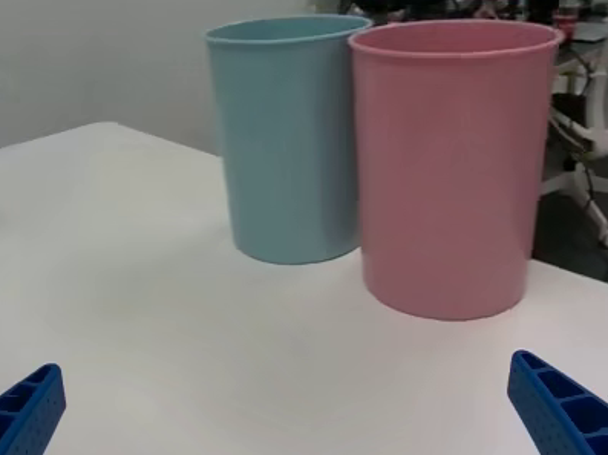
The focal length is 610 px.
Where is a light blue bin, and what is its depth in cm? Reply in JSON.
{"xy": [285, 106], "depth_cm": 53.5}
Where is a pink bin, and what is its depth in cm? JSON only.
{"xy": [451, 144], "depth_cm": 43.4}
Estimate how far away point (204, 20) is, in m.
1.866
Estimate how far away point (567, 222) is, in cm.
242.9
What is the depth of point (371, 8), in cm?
130.9
